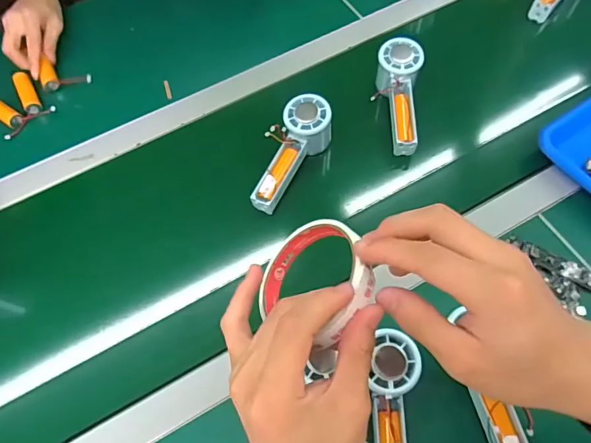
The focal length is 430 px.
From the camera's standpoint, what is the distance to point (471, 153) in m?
1.059

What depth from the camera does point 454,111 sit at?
95.5 cm

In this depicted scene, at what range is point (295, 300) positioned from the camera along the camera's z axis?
0.807ft

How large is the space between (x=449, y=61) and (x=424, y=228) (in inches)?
28.74

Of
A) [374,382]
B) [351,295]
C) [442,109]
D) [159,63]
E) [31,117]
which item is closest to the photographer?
[351,295]

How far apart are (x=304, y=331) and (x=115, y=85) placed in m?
0.565

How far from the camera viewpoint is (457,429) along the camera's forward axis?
442 mm

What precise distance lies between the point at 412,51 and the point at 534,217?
0.258 meters

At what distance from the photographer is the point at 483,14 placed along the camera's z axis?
82.4 cm

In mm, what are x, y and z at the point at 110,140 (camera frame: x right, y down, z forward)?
(-250, -110, 587)

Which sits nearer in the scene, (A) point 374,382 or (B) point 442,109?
(A) point 374,382

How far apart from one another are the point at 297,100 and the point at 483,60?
0.566 m

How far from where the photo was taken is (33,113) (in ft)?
1.995

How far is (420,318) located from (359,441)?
0.248 feet

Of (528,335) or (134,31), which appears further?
(134,31)

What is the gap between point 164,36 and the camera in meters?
0.687

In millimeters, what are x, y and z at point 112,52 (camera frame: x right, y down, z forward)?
(-280, -259, 663)

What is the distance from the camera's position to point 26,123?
1.993ft

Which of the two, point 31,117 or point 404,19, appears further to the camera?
point 404,19

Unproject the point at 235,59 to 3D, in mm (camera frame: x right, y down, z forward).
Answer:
(-95, -256, 686)

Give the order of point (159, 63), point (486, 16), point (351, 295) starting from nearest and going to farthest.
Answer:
point (351, 295), point (159, 63), point (486, 16)

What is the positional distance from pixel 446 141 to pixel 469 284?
0.861 m

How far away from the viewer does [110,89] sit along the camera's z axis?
64.5 cm
